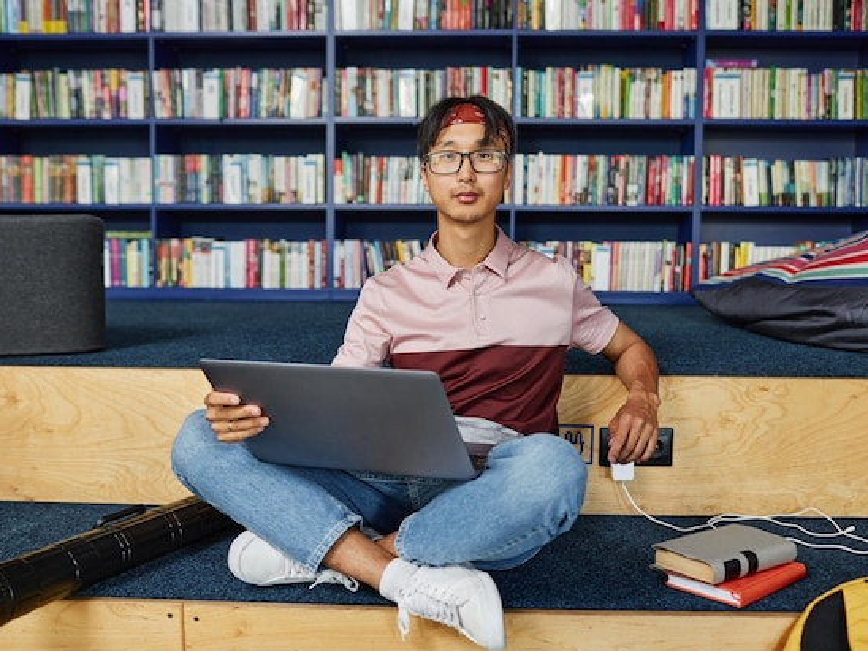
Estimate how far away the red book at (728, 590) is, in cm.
137.9
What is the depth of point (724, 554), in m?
1.424
